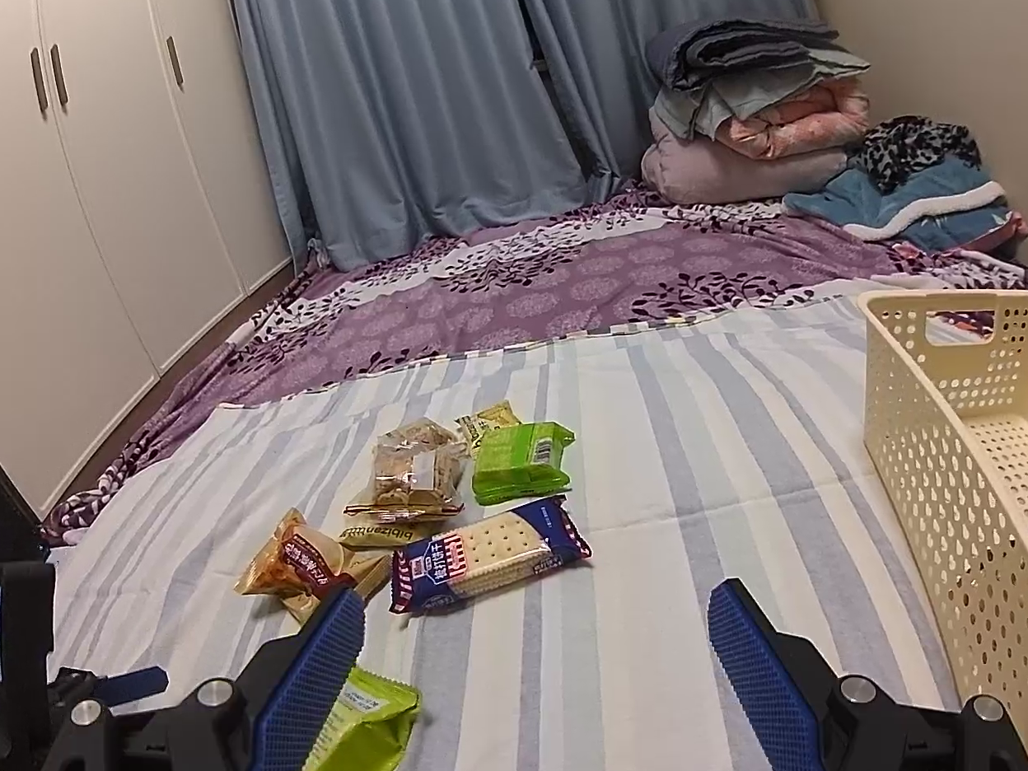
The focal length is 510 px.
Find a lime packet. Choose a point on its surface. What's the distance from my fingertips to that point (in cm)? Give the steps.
Where the fingertips would meet: pixel (540, 589), depth ≈ 12.9 cm
Lime packet: pixel (517, 462), depth ≈ 35.8 cm
Forward = object depth − fingertip depth = 35.8 − 12.9 = 22.9 cm
Right of the fingertips ≈ -1.4 cm
Down from the fingertips ≈ -2.8 cm
Distance = √(forward² + right² + down²) = √(22.9² + (-1.4)² + (-2.8)²) = 23.1 cm
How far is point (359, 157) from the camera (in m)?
1.296
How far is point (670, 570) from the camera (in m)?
0.278
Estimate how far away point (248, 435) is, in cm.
70.4
